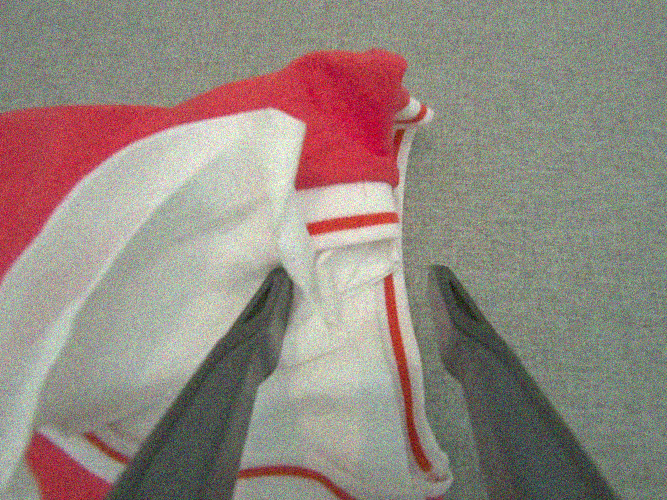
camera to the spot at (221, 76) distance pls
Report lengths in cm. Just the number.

15.4

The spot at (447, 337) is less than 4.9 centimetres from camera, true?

No

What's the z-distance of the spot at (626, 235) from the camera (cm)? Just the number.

12.6

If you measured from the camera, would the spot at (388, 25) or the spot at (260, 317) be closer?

spot at (260, 317)

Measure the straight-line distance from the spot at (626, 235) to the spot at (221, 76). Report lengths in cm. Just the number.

18.1

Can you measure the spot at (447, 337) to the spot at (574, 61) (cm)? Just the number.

15.8

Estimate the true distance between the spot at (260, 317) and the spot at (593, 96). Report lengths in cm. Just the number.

17.3

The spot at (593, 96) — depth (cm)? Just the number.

14.8

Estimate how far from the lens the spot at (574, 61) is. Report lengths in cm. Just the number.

15.5

